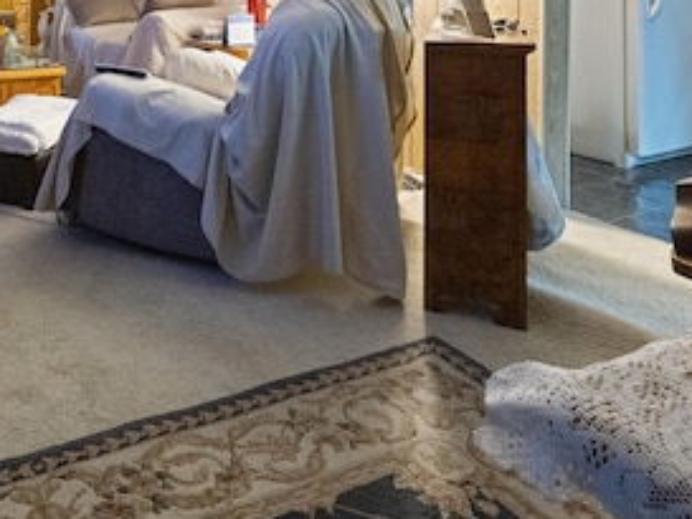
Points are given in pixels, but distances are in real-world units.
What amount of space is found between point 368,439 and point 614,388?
141cm

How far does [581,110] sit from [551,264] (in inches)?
86.5

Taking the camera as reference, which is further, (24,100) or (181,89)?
(24,100)

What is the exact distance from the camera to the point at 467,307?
114 inches

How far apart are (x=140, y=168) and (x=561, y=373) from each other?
8.56 feet

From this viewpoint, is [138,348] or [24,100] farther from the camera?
[24,100]

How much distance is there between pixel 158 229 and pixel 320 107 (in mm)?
801

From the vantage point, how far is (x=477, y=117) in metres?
2.70

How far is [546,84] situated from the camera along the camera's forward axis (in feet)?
13.7

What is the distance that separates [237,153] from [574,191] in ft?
7.63

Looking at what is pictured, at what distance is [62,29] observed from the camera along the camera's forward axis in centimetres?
634

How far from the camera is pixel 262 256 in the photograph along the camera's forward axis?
2843mm

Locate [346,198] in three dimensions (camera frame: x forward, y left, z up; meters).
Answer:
(2.86, 0.01, 0.20)

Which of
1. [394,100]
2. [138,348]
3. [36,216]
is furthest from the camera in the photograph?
[36,216]

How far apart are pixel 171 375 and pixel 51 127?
1.91 metres

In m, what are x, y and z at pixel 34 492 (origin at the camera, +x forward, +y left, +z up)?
(1.76, 0.63, -0.47)

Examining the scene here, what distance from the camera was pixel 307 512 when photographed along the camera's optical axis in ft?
5.89

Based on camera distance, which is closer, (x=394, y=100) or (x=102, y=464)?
(x=102, y=464)

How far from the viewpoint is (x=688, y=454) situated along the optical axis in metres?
0.64

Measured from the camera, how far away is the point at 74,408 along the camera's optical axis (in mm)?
2100

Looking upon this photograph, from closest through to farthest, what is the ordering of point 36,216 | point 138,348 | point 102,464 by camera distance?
point 102,464 → point 138,348 → point 36,216

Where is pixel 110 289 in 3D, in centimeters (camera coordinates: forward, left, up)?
(288, 78, -10)

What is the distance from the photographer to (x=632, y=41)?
16.4ft
